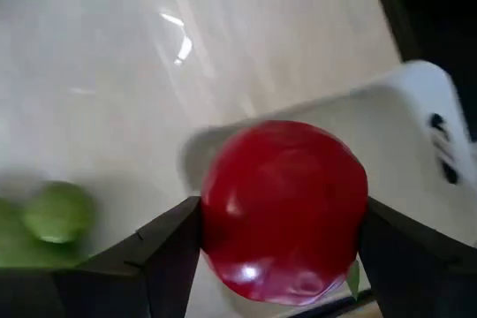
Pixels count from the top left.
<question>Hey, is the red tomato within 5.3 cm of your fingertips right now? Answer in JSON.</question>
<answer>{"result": true}</answer>
